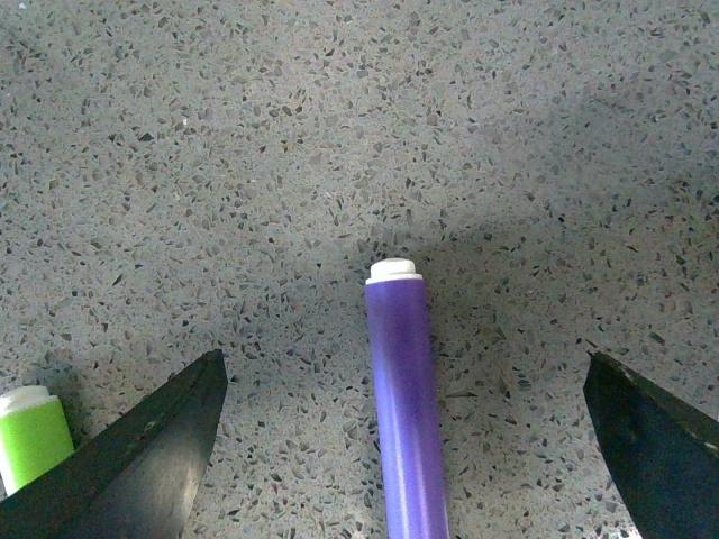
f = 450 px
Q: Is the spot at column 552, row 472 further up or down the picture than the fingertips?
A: down
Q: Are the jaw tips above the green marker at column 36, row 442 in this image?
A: yes
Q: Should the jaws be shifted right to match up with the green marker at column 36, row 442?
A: no
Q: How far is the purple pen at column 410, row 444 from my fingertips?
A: 0.9 inches
